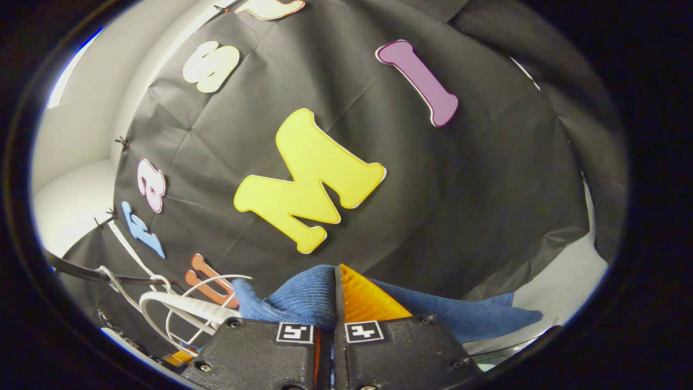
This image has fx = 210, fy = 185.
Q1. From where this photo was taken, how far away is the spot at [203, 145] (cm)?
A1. About 47.2 centimeters

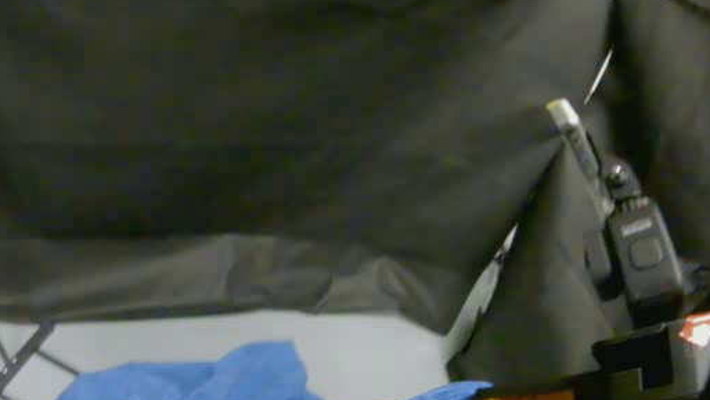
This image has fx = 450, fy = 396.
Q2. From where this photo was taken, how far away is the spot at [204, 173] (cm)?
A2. About 78.7 centimeters

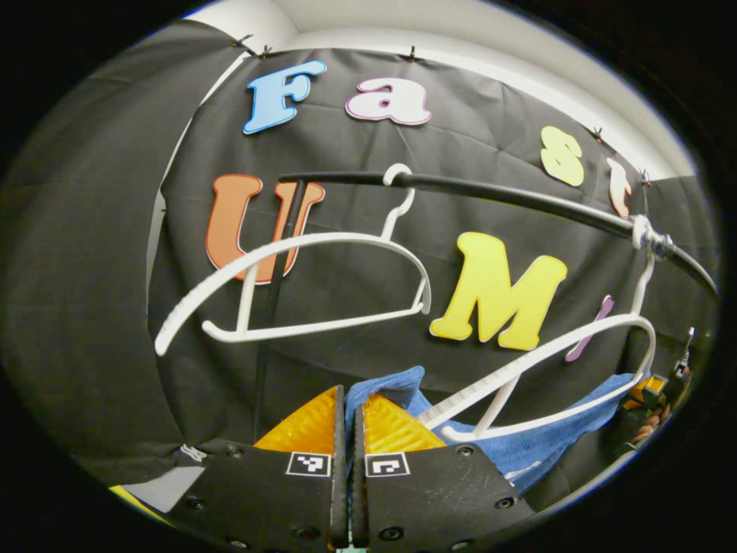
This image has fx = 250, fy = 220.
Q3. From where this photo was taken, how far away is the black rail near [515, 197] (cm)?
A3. About 16.1 centimeters

